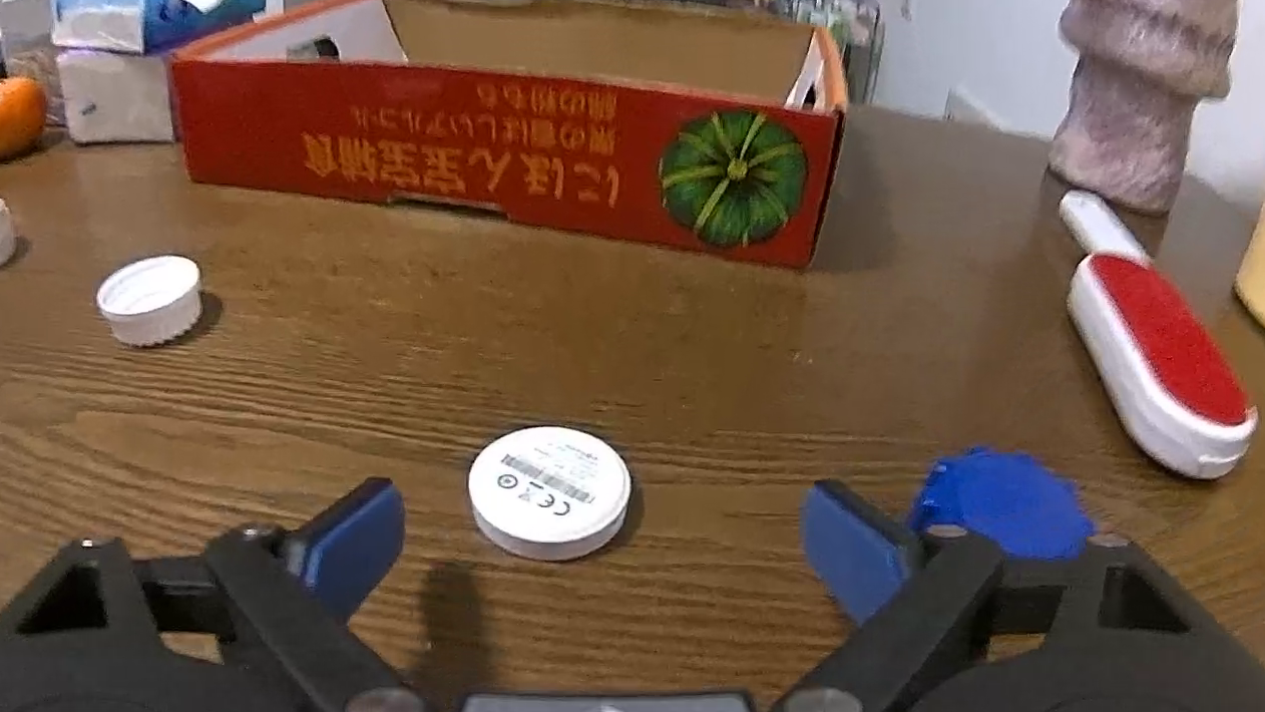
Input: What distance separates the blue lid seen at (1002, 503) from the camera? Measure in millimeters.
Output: 172 millimeters.
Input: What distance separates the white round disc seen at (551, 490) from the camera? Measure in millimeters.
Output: 182 millimeters.
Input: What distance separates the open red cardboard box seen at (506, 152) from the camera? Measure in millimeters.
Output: 308 millimeters.
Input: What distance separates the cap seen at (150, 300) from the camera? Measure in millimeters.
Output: 231 millimeters.
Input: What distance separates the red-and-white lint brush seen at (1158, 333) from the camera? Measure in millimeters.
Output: 228 millimeters.
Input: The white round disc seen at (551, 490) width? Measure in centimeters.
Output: 4.1 centimeters.
